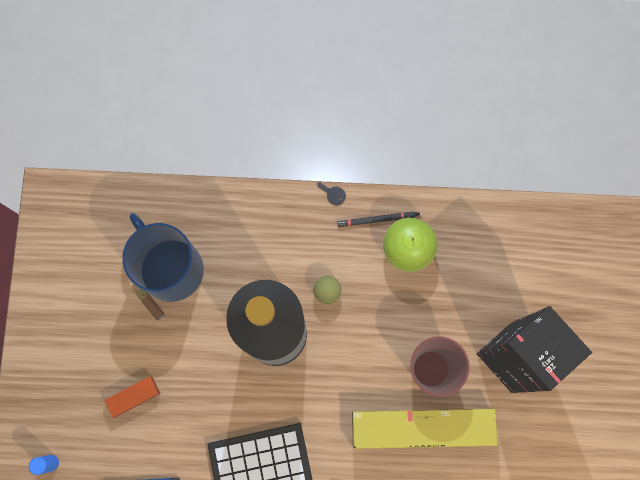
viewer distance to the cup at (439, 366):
117.3 centimetres
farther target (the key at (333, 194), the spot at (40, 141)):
the spot at (40, 141)
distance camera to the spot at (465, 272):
120.2 centimetres
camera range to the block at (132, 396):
115.2 centimetres
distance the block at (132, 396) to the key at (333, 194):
39.9 centimetres
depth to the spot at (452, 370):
115.1 centimetres
